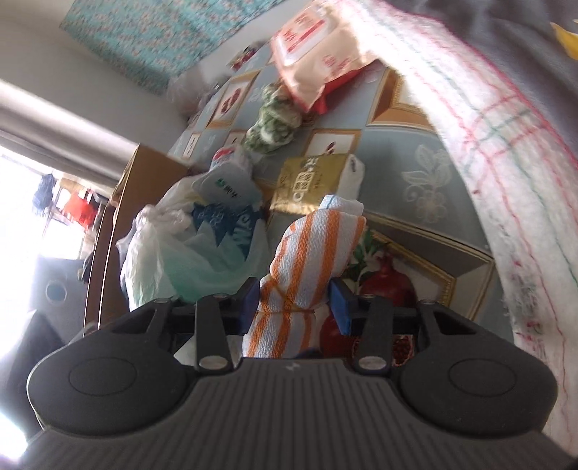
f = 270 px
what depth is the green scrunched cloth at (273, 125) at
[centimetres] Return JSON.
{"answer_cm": 27.9}

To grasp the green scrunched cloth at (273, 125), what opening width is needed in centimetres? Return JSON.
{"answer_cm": 4.7}

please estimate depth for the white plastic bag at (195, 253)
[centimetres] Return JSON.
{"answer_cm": 25.0}

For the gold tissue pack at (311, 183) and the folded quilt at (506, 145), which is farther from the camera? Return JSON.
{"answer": "gold tissue pack"}

